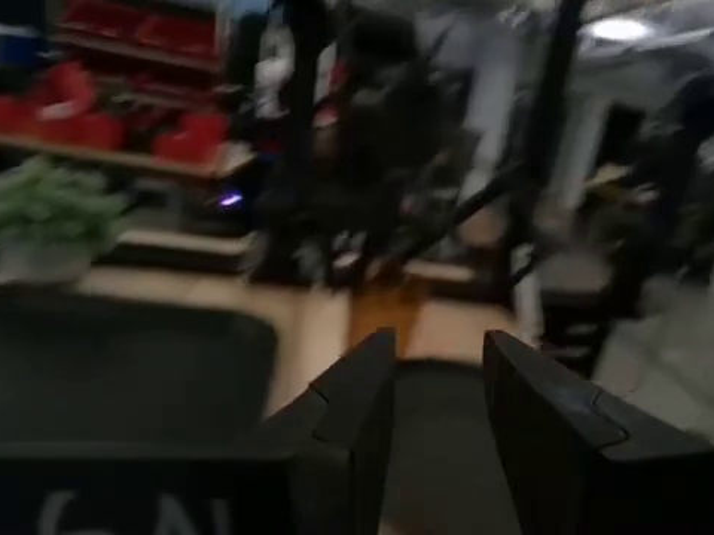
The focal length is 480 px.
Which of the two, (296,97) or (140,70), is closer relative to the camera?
(296,97)

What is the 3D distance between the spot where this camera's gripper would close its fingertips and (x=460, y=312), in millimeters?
661

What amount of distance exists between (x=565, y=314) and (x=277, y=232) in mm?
508

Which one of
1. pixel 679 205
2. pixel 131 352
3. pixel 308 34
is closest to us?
pixel 131 352

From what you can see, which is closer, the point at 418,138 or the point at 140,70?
the point at 418,138

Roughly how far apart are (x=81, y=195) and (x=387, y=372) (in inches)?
24.54

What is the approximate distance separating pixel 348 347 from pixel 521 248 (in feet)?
1.165

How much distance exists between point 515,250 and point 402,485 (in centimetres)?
49.9

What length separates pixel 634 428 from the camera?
60mm

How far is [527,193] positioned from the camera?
2.437 feet

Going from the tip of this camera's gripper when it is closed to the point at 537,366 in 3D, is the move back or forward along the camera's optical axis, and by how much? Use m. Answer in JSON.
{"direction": "back", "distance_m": 0.026}

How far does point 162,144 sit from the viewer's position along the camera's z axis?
2225mm

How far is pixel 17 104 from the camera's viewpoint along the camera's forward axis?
2.147m

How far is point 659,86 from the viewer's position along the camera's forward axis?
4.457 m

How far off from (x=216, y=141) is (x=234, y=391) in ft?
6.906

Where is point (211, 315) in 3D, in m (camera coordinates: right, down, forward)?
(-0.167, 0.056, 0.576)

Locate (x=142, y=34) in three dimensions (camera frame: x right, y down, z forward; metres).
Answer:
(-1.611, -1.756, 3.791)

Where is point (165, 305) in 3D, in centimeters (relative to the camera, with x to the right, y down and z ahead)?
(-21.9, 4.4, 57.8)

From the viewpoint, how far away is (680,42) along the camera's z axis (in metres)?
4.247

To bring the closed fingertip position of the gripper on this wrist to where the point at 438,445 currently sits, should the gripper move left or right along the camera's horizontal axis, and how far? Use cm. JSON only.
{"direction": "right", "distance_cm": 5.2}

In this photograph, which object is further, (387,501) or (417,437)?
(417,437)

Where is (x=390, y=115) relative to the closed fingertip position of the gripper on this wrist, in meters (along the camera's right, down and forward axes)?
(0.005, -0.136, 0.258)

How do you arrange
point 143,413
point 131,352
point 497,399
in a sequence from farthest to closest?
point 131,352 → point 143,413 → point 497,399

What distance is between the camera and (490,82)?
5056 mm

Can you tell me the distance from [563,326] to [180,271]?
2.074 ft

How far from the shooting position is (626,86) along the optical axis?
179.85 inches

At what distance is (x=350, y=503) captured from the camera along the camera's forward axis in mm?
58
